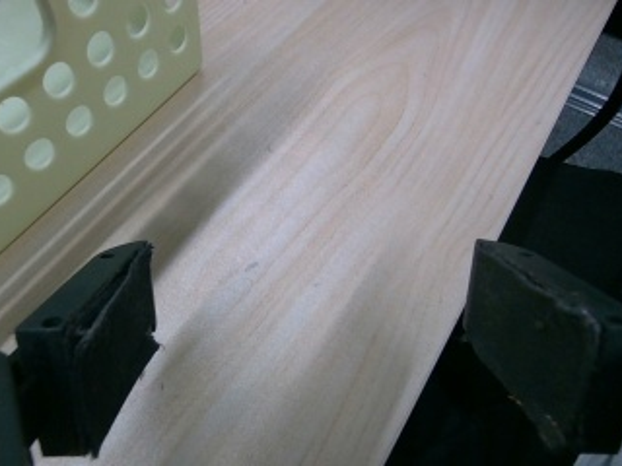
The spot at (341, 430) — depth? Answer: It's 4 inches away.
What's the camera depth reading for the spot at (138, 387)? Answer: Somewhere near 4 inches.
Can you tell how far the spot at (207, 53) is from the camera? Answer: About 7 inches from the camera.
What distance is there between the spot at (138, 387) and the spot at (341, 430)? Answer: Around 2 inches.
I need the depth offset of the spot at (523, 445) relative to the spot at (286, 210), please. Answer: It's 3 inches farther away.
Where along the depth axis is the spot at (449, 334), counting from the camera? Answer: It's about 5 inches away.
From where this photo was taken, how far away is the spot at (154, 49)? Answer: Depth: 5 inches.
